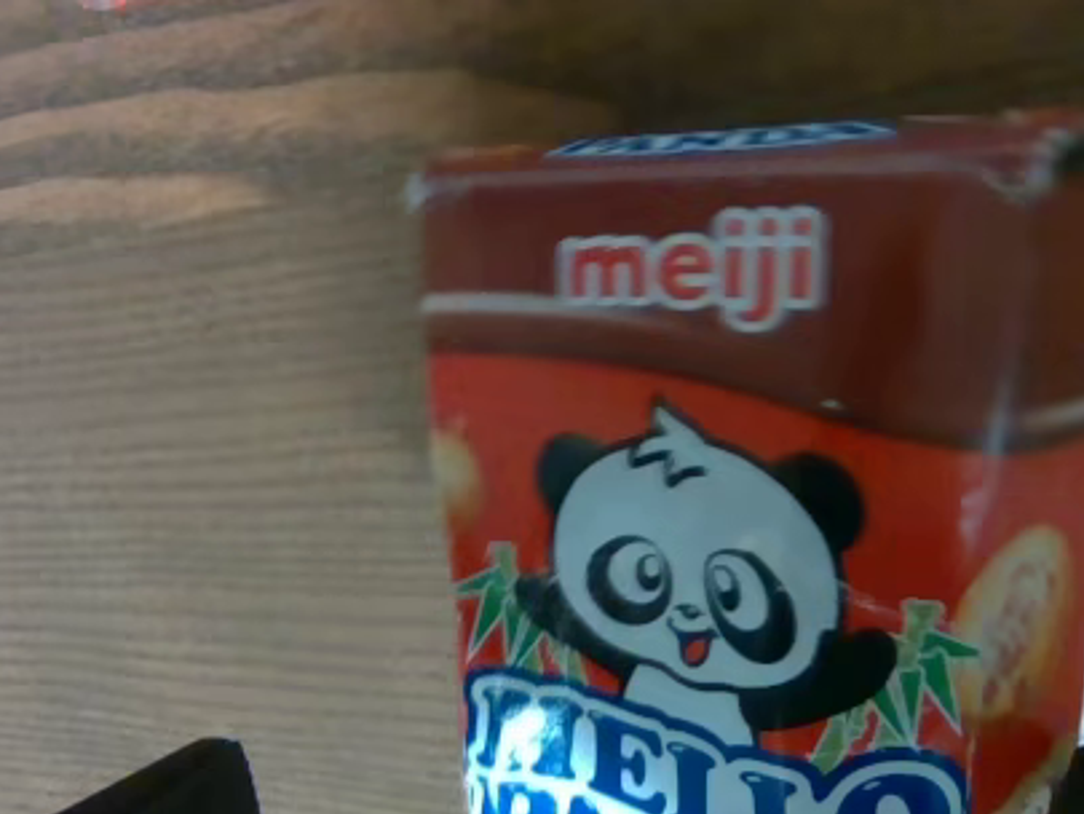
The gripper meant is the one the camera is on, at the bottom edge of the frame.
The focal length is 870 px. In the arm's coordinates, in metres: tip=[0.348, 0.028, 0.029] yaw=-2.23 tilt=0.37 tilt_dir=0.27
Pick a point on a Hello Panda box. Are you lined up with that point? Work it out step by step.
Hello Panda box: at (774, 322)
Where the gripper would land: (638, 790)
Gap right in the picture ≈ 0.014 m
Gap up in the picture ≈ 0.051 m
Picture right, in the arm's axes = (cos(yaw), sin(yaw)) = (cos(-2.23), sin(-2.23)) = (-0.612, -0.790)
Picture up, in the arm's axes = (-sin(yaw), cos(yaw)) = (0.790, -0.612)
Move = gap right × picture right + gap up × picture up = 0.014 × (-0.612, -0.790) + 0.051 × (0.790, -0.612) = (0.032, -0.042) m
Target = tip + move = (0.348, 0.028) + (0.032, -0.042) = (0.380, -0.014) m
Length of the move = √(0.032² + (-0.042)²) = 0.053 m
Lined up (within 0.02 m)? 0.053 ≥ 0.02, so no
